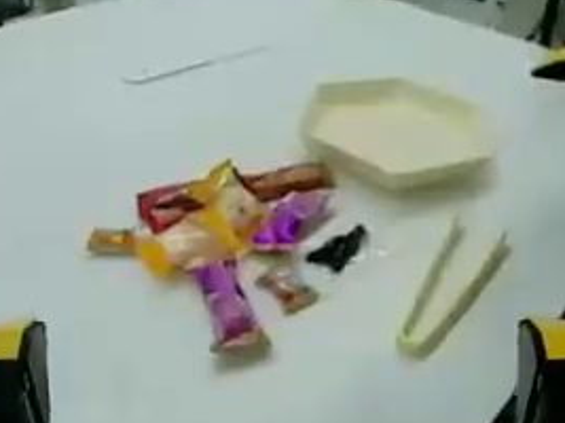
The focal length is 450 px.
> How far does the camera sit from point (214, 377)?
approximately 260 mm
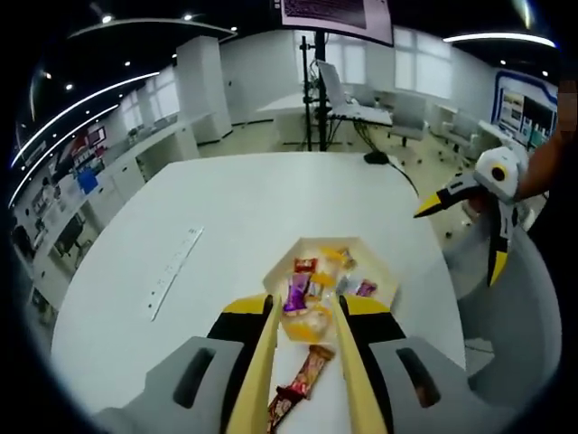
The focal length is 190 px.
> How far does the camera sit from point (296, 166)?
approximately 661 mm
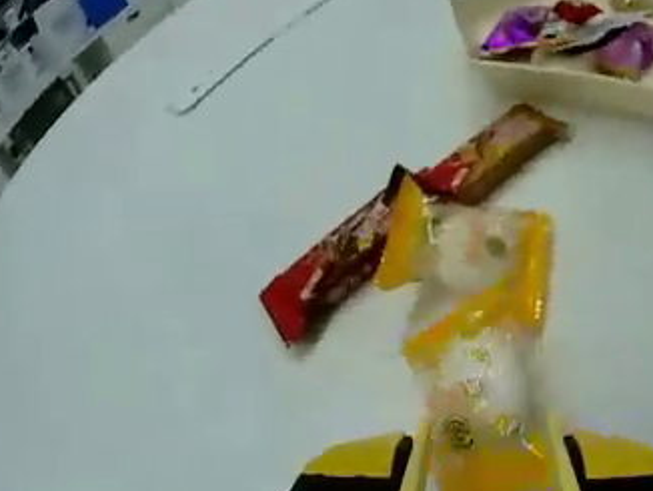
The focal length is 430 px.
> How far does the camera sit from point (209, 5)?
approximately 737 mm
